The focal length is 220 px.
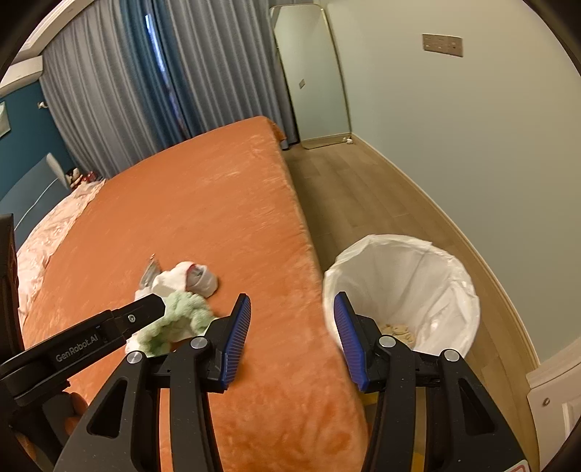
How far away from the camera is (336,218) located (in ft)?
4.005

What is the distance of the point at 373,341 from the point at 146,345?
1.141ft

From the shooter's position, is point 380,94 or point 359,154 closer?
point 380,94

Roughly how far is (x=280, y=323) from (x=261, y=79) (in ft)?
6.284

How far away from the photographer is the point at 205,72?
1364mm

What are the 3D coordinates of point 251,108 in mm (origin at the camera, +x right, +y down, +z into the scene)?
(-351, -1183, 1694)

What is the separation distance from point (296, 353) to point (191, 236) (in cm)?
40.8

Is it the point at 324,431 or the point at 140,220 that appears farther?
the point at 140,220

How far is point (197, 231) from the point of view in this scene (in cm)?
56.0

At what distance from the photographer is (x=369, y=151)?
65.44 inches

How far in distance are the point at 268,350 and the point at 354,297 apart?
21.0cm

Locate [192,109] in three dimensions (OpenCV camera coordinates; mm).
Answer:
(-861, -1165, 1564)

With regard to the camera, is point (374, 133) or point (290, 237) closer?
point (290, 237)

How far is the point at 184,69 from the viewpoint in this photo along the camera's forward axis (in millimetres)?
1286

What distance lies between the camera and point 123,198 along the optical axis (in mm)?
921

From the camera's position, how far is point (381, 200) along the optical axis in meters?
1.262

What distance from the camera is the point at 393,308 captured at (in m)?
0.472
